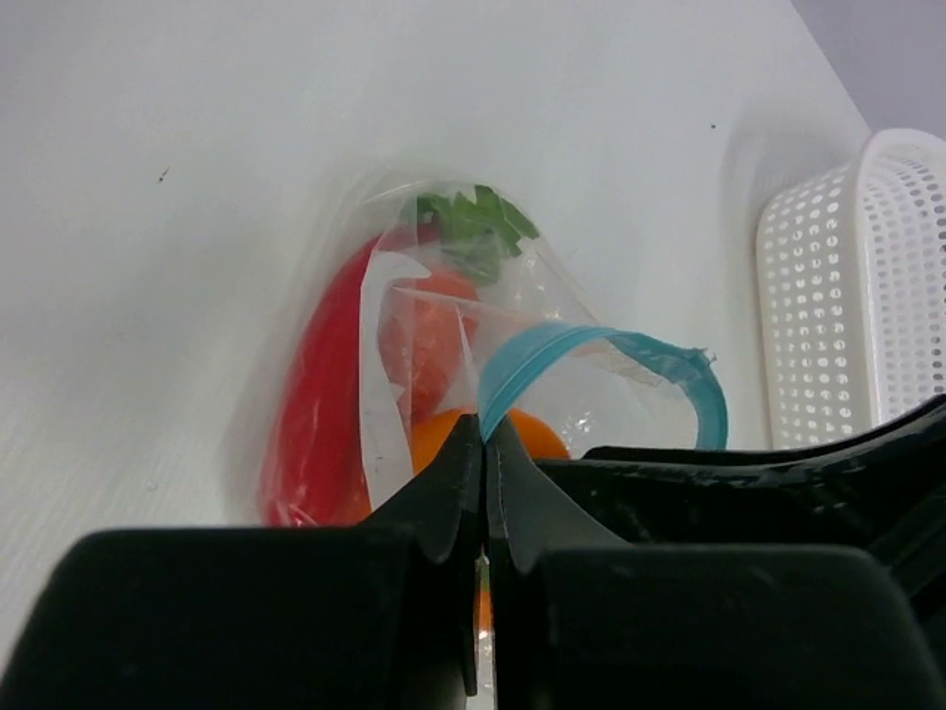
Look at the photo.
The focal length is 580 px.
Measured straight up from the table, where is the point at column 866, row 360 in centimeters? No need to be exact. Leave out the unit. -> 8
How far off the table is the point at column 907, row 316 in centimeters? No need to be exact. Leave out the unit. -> 3
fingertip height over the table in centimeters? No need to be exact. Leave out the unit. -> 12
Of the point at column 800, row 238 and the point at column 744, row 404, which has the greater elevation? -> point at column 800, row 238
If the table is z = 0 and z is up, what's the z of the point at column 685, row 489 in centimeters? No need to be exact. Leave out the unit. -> 16
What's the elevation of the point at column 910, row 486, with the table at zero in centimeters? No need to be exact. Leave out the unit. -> 20
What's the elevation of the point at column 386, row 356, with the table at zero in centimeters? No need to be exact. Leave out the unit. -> 2
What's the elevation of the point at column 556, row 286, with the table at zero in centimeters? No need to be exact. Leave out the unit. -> 0
